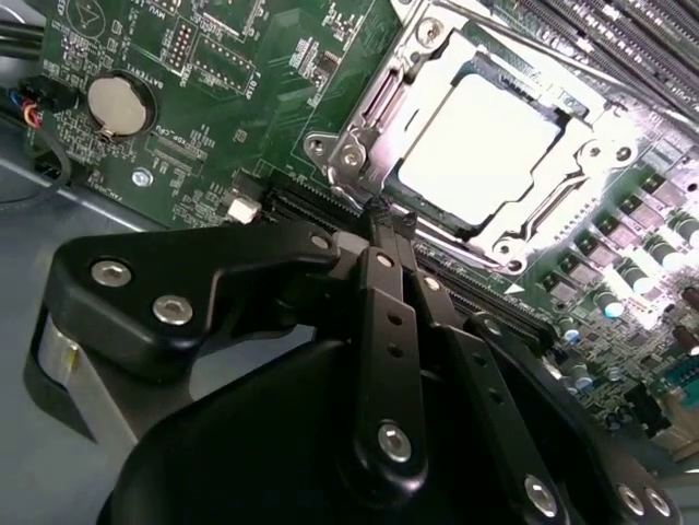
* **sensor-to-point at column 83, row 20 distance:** 14.0 centimeters
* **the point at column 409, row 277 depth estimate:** 12.6 centimeters
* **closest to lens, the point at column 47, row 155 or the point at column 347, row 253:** the point at column 347, row 253
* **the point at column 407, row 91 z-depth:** 14.0 centimeters
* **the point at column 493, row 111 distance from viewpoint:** 14.0 centimeters
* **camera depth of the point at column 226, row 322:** 9.4 centimeters
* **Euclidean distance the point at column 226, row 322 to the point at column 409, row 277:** 5.5 centimeters
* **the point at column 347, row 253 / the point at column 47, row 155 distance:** 12.3 centimeters
